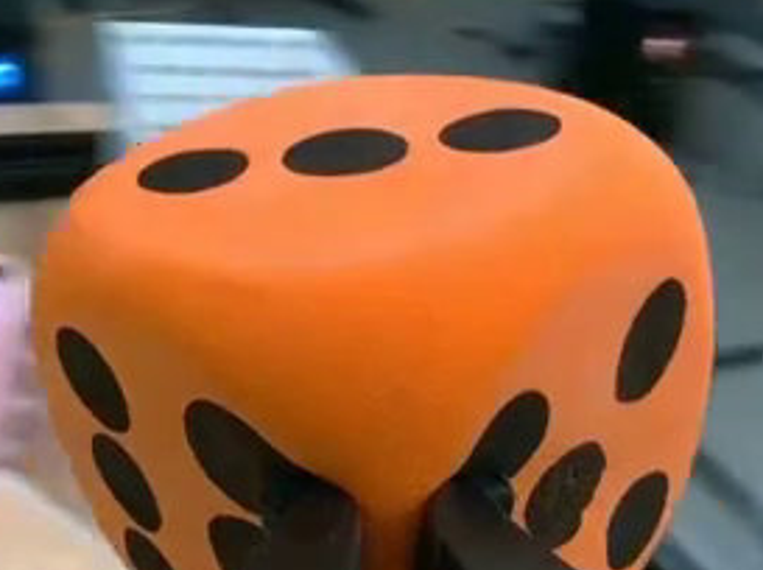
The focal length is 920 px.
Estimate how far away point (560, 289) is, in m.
0.100
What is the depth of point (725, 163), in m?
3.241
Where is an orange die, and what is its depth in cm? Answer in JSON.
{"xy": [375, 283], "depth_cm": 9.4}
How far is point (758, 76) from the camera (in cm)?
305.5
